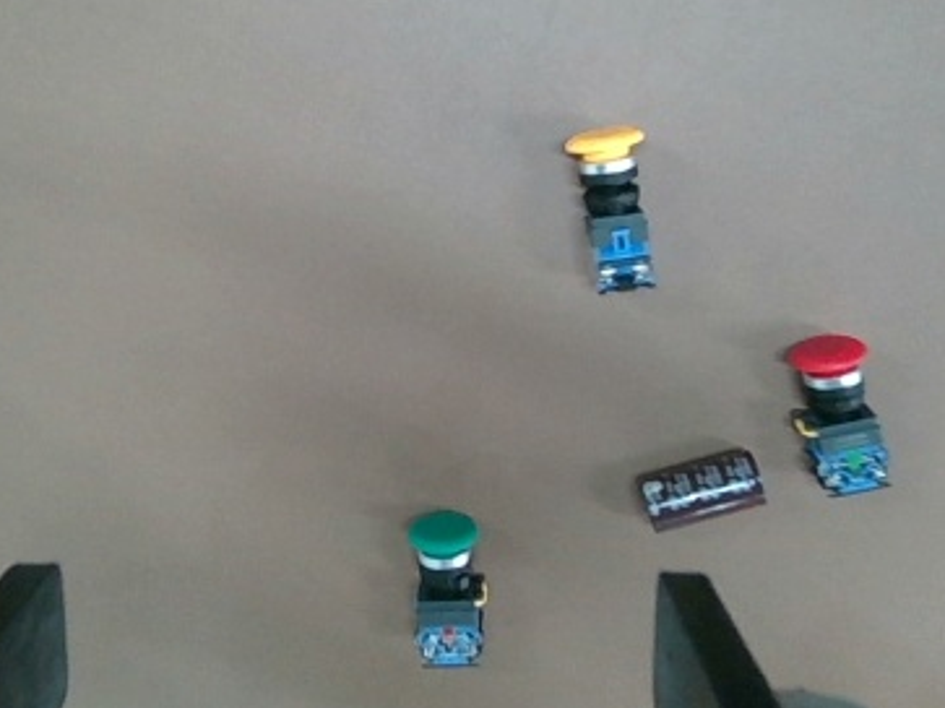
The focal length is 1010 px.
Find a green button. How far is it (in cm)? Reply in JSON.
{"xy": [443, 532], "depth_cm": 54.5}
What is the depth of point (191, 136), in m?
0.545
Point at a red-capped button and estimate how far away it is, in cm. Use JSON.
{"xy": [826, 355], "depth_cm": 51.9}
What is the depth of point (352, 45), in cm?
53.3
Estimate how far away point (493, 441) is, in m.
0.557
